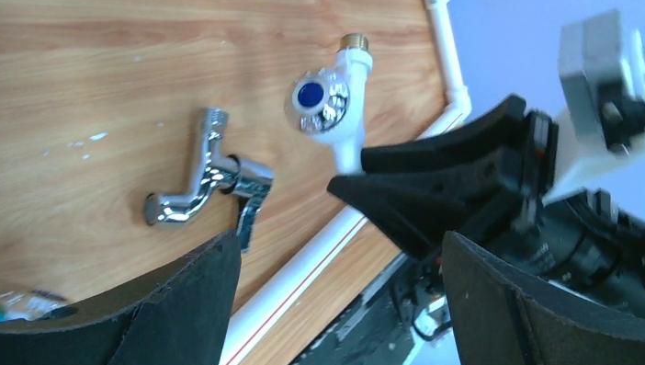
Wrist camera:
[request] What distance is the point at (15,73) from the camera at?
[a] 19.9 centimetres [b] 35.1 centimetres
[reply] a
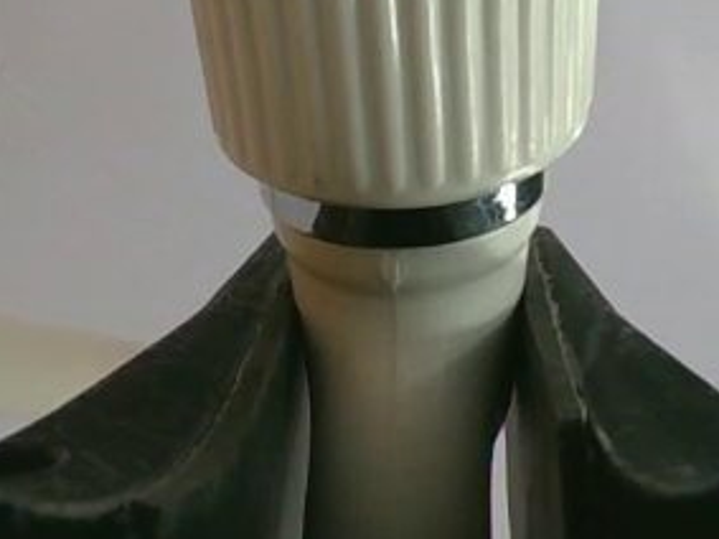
[request] What distance is the point at (222,321) from the camera at?
[a] 11.2 centimetres [b] 18.8 centimetres
[reply] a
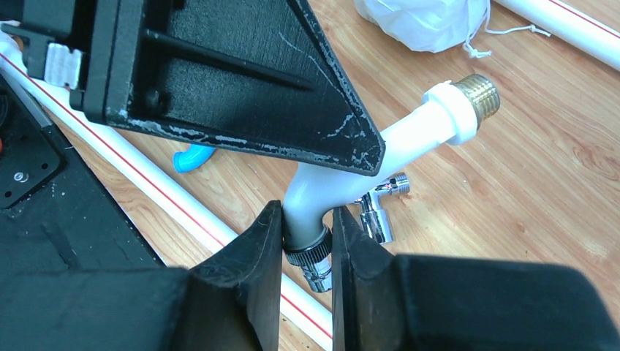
[request] What distance is the point at (408,225) from the camera at?
[a] 70.7 centimetres [b] 28.9 centimetres [c] 45.2 centimetres [d] 110.7 centimetres
[reply] b
